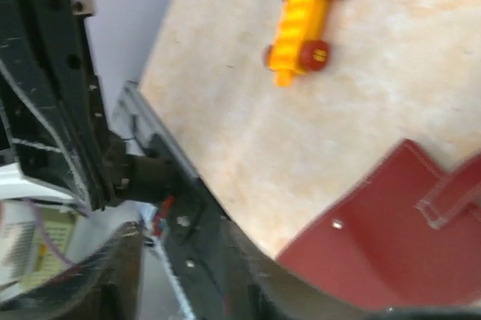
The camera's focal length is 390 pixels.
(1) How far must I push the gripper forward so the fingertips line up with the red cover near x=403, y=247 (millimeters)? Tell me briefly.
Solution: The approach depth from the fingertips to the red cover near x=403, y=247 is about 45 millimeters.
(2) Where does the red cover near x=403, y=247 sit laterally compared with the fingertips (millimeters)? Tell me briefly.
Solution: Laterally, the red cover near x=403, y=247 lies away from the gripper tips by 144 millimeters right.
